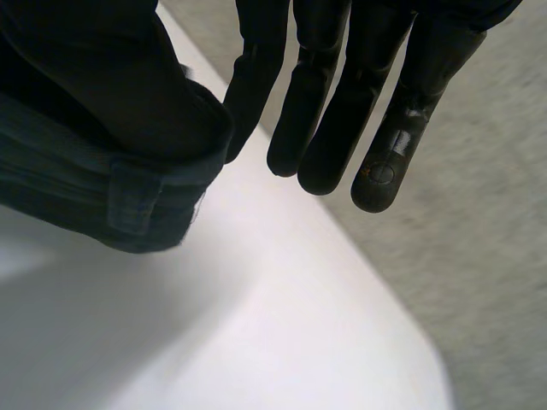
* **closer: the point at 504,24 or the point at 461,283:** point at 504,24
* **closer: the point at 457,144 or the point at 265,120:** point at 457,144
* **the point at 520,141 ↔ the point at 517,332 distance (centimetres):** 32.5
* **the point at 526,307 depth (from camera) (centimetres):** 56.0
